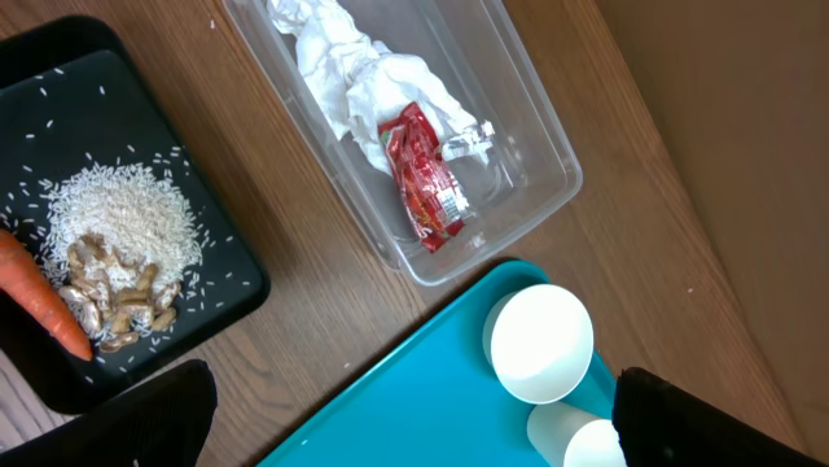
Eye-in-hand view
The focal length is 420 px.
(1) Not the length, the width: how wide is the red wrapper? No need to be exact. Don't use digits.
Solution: Five centimetres
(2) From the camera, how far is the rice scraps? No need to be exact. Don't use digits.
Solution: Thirty-five centimetres
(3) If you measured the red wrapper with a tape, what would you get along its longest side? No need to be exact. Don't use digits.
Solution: Thirteen centimetres
